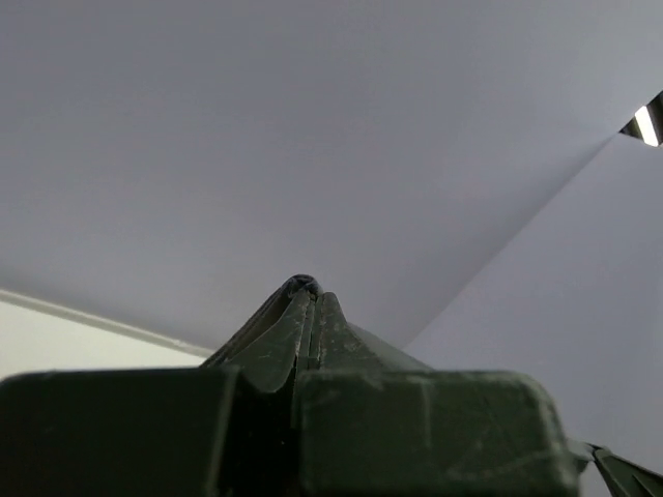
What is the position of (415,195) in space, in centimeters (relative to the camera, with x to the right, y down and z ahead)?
(16.5, -12.0, 81.9)

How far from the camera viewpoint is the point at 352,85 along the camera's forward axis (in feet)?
2.121

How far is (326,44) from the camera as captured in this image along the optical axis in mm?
596

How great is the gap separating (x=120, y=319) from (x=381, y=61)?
64.9cm

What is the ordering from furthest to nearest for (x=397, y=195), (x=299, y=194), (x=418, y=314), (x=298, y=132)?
(x=418, y=314) > (x=397, y=195) > (x=299, y=194) > (x=298, y=132)

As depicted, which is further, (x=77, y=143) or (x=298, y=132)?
(x=298, y=132)

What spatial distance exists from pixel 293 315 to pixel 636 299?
0.892m

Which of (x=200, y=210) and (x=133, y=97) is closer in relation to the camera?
(x=133, y=97)

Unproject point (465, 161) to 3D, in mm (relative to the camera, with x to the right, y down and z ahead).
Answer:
(264, -188, 812)

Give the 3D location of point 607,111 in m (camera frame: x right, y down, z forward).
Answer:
(0.589, -0.309, 0.864)

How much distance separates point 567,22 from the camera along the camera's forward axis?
0.702 meters

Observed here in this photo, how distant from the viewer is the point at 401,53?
0.639 metres

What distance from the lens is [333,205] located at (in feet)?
2.520

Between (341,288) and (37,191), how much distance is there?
573mm

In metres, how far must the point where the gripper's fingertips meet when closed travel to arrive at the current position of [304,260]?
0.672

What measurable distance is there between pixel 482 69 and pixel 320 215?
385 millimetres

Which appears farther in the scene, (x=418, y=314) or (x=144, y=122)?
(x=418, y=314)

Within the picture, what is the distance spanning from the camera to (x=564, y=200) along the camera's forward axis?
95.3cm

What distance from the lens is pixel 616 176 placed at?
885 millimetres

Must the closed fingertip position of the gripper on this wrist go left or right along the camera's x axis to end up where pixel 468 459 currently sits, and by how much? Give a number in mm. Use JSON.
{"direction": "right", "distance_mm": 16}

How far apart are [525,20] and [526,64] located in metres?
0.078

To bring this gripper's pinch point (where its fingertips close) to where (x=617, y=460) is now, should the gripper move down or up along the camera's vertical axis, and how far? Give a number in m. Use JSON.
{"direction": "down", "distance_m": 0.195}

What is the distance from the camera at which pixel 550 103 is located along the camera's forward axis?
800mm

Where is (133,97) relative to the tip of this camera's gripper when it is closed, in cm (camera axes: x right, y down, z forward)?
(-27.4, -23.4, 40.8)

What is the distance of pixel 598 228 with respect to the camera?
874mm

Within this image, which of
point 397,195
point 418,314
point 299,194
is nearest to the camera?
point 299,194

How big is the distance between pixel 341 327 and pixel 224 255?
2.224ft
